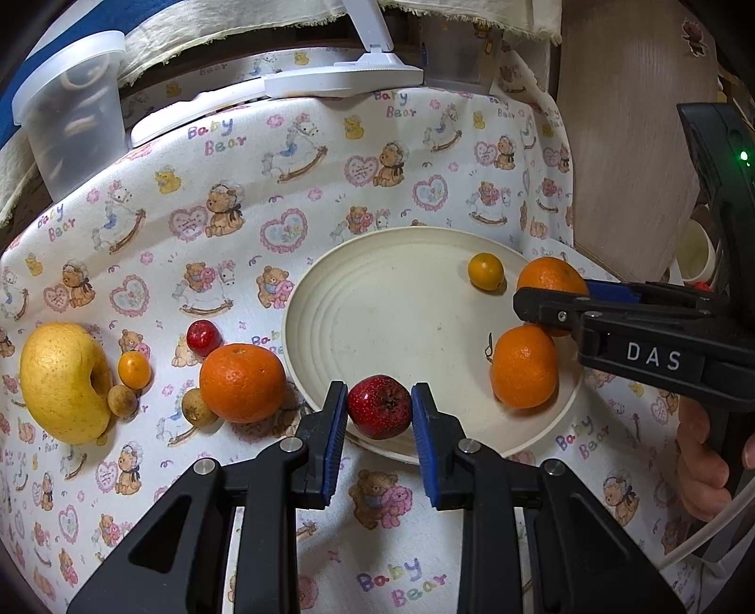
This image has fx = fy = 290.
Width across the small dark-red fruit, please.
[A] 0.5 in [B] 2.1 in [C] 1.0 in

C

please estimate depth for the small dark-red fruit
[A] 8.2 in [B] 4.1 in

B

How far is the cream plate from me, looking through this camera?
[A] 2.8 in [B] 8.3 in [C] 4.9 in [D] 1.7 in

B

